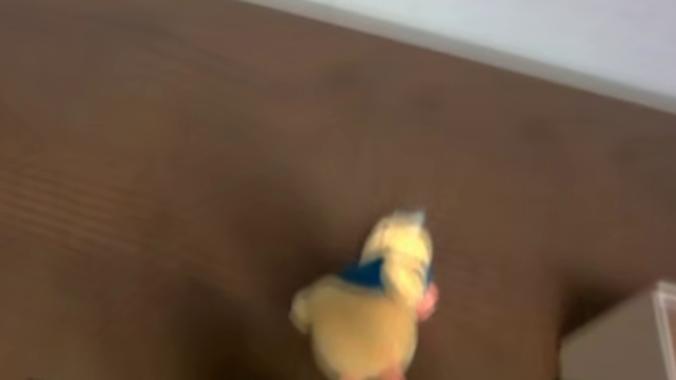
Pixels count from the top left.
Query: Along the viewing direction, how far away is pixel (x=395, y=193) in cm?
Result: 44.4 cm.
Query: What's the camera depth reading for pixel (x=124, y=361) in cm?
Result: 31.3 cm.
Query: How far off is pixel (x=124, y=361) from pixel (x=167, y=196) in cm?
Result: 13.2 cm.
Query: Tell me how far it is between pixel (x=470, y=345) and pixel (x=641, y=70). In cm, please.
Result: 37.9 cm.
Query: Pixel (x=250, y=91) and pixel (x=104, y=35): distance in cm?
Result: 15.2 cm.
